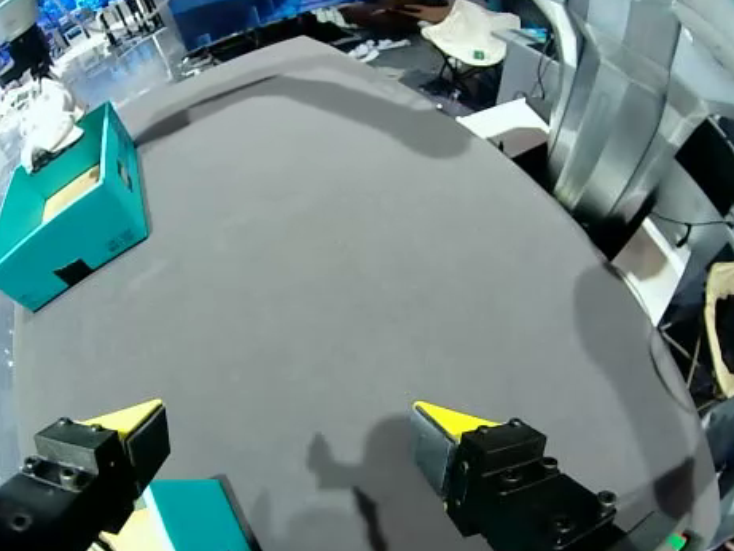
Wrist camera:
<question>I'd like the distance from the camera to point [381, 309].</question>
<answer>0.404 metres</answer>
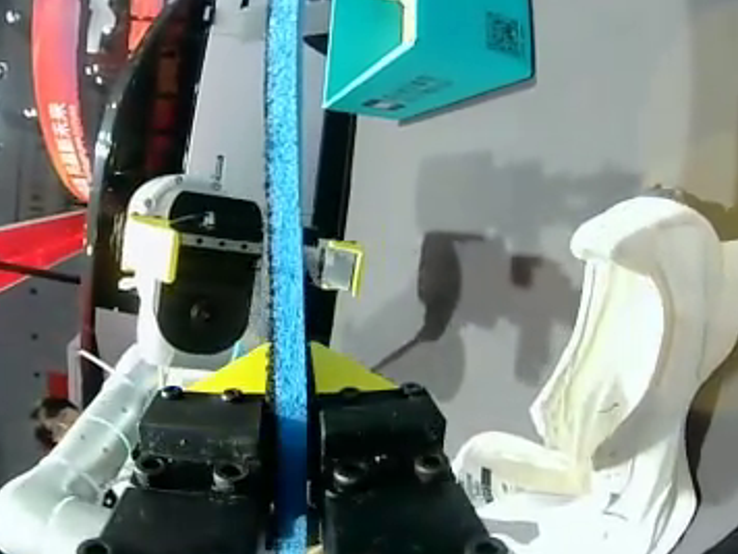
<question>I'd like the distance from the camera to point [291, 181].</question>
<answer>0.081 metres</answer>
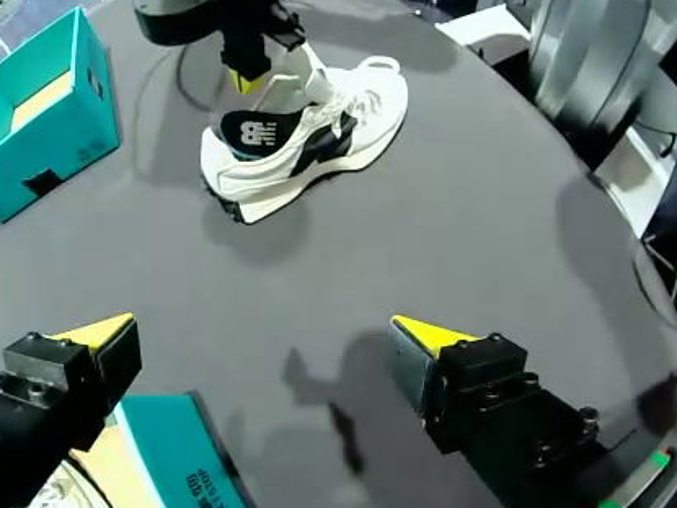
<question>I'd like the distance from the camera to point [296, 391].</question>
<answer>0.339 metres</answer>
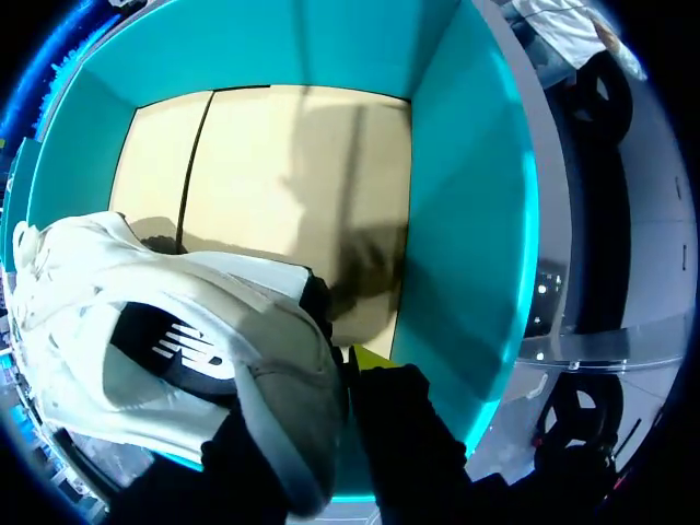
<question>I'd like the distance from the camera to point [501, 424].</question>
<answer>0.217 metres</answer>
